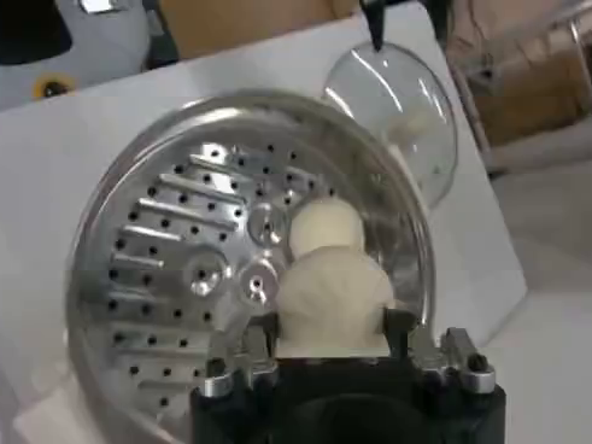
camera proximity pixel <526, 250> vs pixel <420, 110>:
Pixel <420, 110>
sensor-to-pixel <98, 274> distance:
11.5 inches
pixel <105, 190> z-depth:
11.2 inches
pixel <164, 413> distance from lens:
12.1 inches
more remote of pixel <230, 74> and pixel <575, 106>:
Pixel <575, 106>
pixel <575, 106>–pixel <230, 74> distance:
94.8 inches
